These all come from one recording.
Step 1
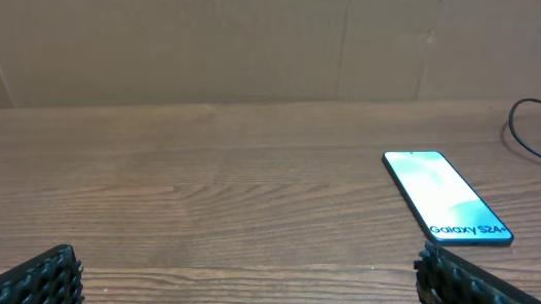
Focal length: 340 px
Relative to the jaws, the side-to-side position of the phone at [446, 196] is 224 mm right.
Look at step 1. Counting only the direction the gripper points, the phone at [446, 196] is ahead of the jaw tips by 229 mm.
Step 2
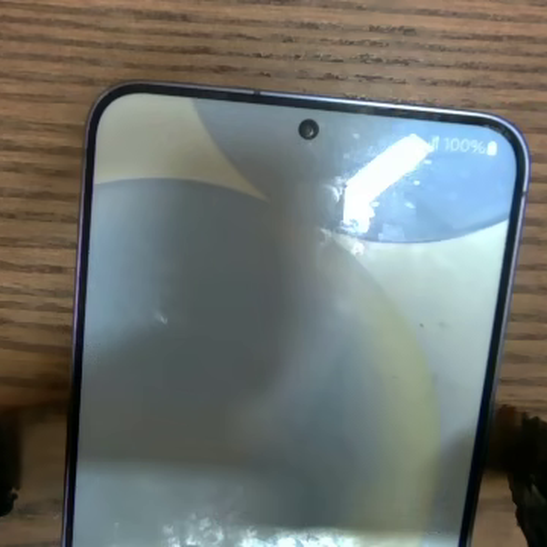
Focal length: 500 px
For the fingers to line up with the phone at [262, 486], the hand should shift 4 mm right.
